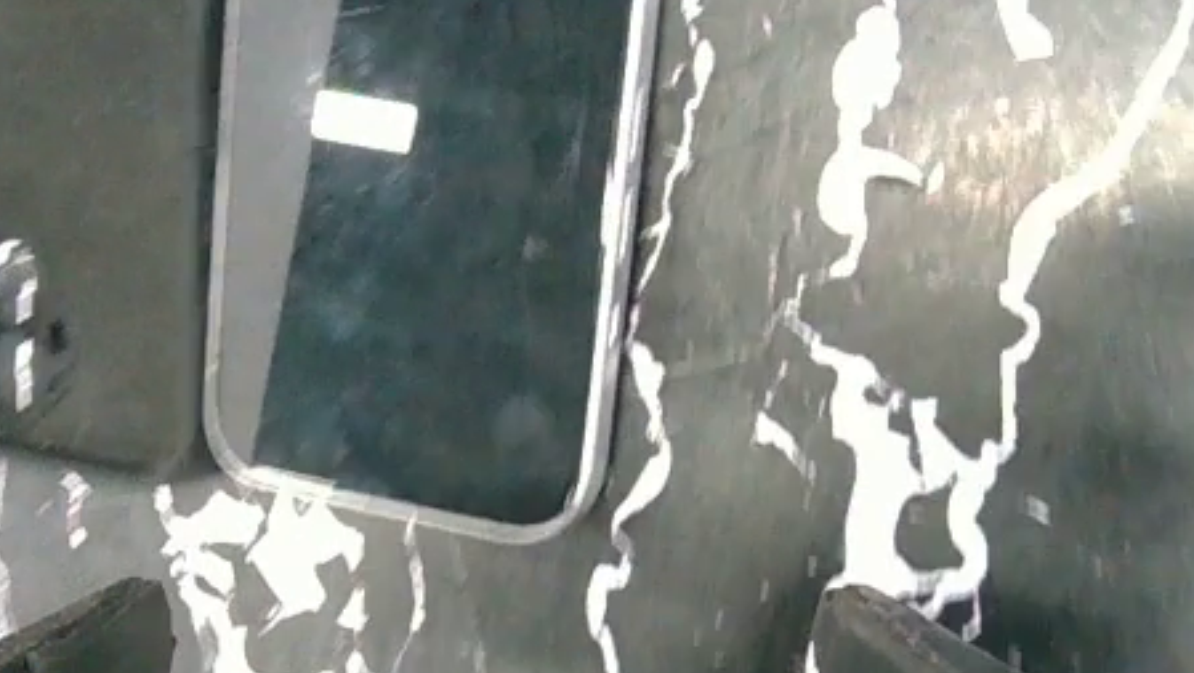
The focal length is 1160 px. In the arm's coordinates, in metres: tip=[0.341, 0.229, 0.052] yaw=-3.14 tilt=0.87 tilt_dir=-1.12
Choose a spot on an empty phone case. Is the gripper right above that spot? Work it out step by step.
Empty phone case: at (73, 142)
Where the gripper would land: (600, 561)
Gap right in the picture ~ -0.103 m
Gap up in the picture ~ 0.071 m
Picture right, in the arm's axes = (cos(yaw), sin(yaw)) = (cos(-3.14), sin(-3.14)) = (-1.000, -0.002)
Picture up, in the arm's axes = (-sin(yaw), cos(yaw)) = (0.002, -1.000)
Move = gap right * picture right + gap up * picture up = -0.103 * (-1.000, -0.002) + 0.071 * (0.002, -1.000) = (0.103, -0.071) m
Target = tip + move = (0.341, 0.229) + (0.103, -0.071) = (0.444, 0.158) m
Distance to move = sqrt(0.103**2 + (-0.071)**2) = 0.125 m
Lined up (within 0.02 m)? 0.125 >= 0.02, so no
